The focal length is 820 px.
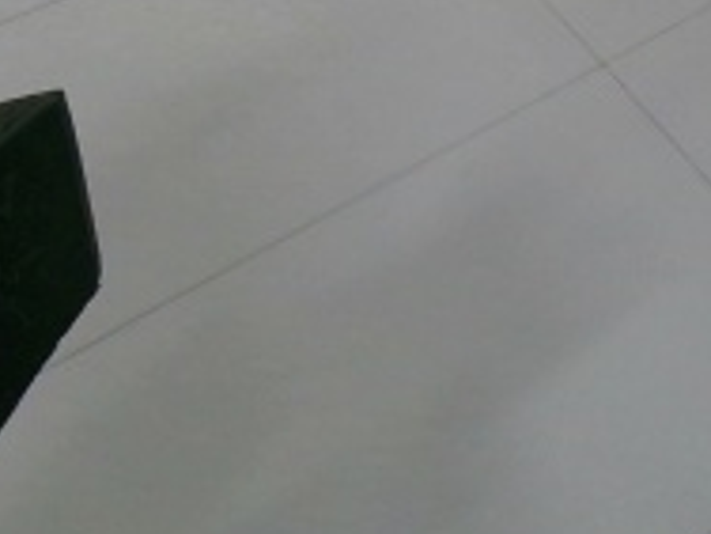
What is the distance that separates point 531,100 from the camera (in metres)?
0.214

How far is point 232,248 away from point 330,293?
1.00 inches

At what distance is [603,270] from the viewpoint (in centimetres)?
19.5

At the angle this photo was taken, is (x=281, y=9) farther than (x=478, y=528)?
Yes

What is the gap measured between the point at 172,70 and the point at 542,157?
0.323 ft

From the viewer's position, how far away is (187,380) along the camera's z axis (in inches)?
7.15

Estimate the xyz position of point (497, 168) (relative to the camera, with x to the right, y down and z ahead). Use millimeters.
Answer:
(36, -25, 205)

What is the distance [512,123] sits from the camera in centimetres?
21.1

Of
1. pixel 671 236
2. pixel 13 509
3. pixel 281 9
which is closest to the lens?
pixel 13 509

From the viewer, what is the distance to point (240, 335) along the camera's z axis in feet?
0.611

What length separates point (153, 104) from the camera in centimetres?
21.0

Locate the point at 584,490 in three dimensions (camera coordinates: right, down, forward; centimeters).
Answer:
(4.9, 4.7, 17.4)

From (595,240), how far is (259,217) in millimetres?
82

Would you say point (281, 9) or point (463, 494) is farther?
point (281, 9)

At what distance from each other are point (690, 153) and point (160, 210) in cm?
13.6

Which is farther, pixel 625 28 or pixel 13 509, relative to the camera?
pixel 625 28

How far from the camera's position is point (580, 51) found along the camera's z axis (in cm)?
22.1

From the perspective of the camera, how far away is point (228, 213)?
0.198 m

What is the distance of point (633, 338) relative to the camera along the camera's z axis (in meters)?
0.188

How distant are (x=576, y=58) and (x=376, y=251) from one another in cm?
8.2

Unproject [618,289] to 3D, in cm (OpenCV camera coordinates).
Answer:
(6.3, 0.5, 19.3)

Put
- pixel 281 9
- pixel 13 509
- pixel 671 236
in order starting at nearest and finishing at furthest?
pixel 13 509, pixel 671 236, pixel 281 9

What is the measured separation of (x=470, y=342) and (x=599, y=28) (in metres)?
0.102
